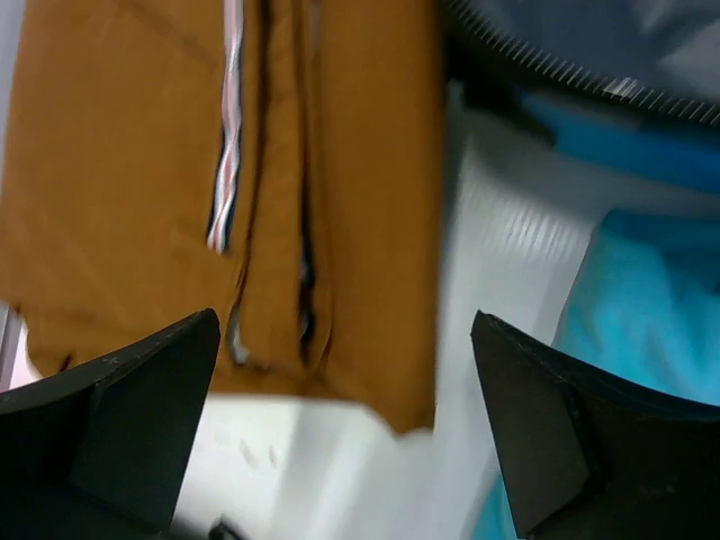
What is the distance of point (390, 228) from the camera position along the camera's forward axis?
0.562 feet

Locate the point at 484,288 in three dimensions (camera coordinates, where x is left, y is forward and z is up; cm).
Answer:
(-5.8, 21.4, -0.9)

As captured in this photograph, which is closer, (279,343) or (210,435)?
(279,343)

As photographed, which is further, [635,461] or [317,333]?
[317,333]

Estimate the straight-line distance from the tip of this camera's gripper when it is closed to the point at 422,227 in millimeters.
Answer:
47

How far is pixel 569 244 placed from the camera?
200 millimetres

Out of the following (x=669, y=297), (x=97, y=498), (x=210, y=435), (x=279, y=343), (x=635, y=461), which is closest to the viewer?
(x=635, y=461)

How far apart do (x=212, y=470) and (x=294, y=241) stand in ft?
0.579

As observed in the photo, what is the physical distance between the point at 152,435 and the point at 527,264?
16.8 cm

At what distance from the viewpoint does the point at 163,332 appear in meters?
0.124

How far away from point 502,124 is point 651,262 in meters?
0.089

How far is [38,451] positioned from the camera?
0.069 meters

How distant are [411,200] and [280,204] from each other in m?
0.059

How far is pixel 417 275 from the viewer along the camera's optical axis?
0.558 ft

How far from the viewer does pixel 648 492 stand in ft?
0.198

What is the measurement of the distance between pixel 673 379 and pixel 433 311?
0.092 meters

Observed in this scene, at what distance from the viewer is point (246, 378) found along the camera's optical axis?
24.8 centimetres

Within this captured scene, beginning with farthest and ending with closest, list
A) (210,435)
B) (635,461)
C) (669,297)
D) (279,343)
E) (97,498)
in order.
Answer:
(210,435) → (279,343) → (669,297) → (97,498) → (635,461)

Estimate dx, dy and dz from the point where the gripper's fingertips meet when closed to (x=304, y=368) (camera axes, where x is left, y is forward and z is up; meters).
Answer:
(0.021, 0.058, -0.027)

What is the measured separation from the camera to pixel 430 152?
0.158 metres

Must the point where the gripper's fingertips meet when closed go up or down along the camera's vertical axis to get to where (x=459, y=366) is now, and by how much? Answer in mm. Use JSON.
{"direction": "down", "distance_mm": 29}

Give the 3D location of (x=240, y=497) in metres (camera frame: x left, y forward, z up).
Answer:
(0.076, 0.269, -0.140)

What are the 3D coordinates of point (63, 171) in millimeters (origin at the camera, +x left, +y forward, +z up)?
(185, 268, 61)

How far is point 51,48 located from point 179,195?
13.8 centimetres

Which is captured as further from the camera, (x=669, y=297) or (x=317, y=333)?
(x=317, y=333)

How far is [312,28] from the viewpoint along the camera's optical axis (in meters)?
0.169

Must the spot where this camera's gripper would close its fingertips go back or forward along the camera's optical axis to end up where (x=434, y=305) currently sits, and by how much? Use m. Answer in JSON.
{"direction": "forward", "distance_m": 0.026}
